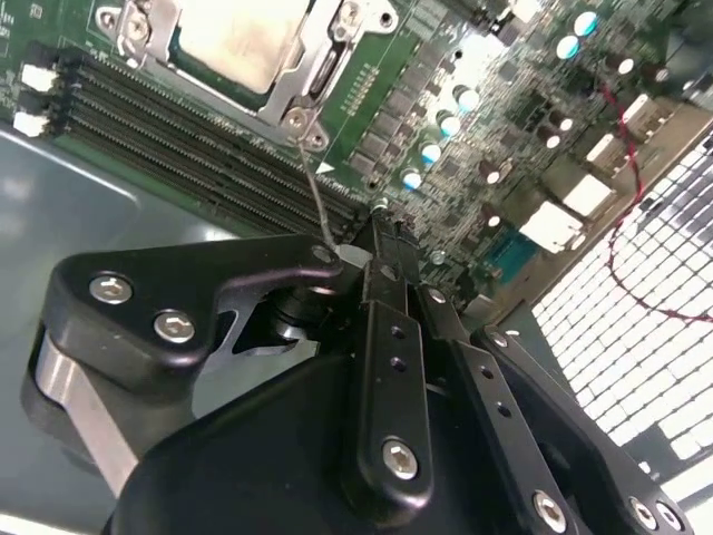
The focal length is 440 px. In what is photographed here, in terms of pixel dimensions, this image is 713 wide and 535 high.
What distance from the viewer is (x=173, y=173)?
0.670ft

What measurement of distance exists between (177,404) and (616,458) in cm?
8.5

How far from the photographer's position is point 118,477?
0.208 ft

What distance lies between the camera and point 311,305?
10.7 centimetres

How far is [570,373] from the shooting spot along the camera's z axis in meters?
0.16

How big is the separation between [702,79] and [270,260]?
0.17 metres

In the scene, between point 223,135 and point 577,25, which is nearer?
point 577,25

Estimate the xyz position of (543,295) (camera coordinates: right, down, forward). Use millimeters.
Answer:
(85, 14, 197)

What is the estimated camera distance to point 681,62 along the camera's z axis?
0.560 ft

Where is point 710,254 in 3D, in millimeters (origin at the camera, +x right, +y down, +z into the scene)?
(111, -3, 137)

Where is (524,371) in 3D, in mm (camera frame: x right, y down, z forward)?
(41, 25, 105)

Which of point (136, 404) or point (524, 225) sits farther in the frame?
point (524, 225)

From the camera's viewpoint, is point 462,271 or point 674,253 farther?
point 462,271

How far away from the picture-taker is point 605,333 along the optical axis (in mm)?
158

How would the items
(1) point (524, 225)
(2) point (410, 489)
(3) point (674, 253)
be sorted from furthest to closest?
(1) point (524, 225) → (3) point (674, 253) → (2) point (410, 489)

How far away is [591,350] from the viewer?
16.1 centimetres

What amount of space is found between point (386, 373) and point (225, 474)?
3.2cm

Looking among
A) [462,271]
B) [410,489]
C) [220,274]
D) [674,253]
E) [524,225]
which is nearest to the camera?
[410,489]

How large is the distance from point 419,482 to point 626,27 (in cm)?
19.3

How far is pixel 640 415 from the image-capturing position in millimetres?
134

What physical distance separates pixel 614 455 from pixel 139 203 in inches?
7.97

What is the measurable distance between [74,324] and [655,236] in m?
0.18

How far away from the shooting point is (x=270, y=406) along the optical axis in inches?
2.73
